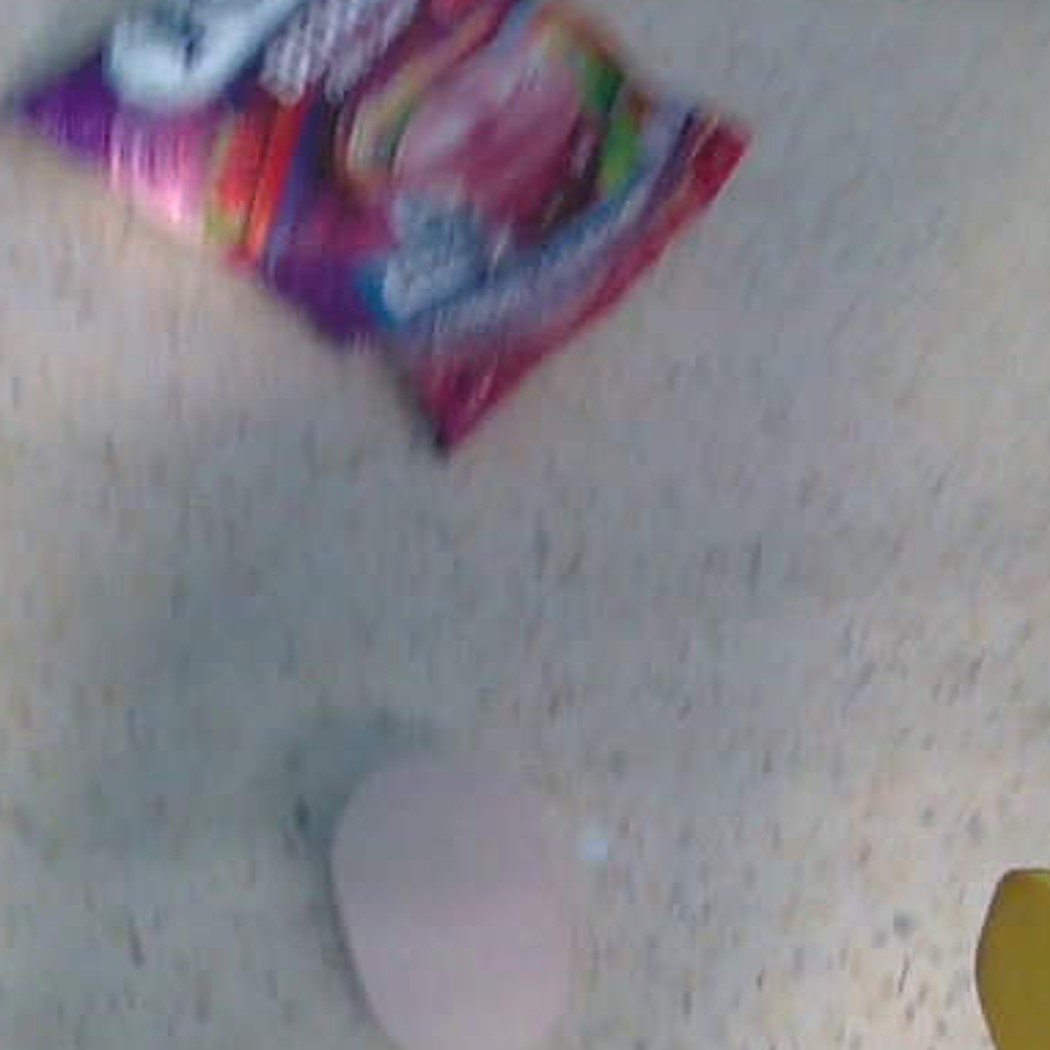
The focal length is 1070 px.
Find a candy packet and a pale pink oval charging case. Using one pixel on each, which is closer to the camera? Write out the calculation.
Candy packet: at (386, 125), depth ~ 25.6 cm
Pale pink oval charging case: at (446, 880), depth ~ 22.4 cm
Comparison: 22.4 < 25.6
Closer: pale pink oval charging case
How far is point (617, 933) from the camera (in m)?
0.23
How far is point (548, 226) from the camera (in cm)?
25.6
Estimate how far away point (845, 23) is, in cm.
35.1
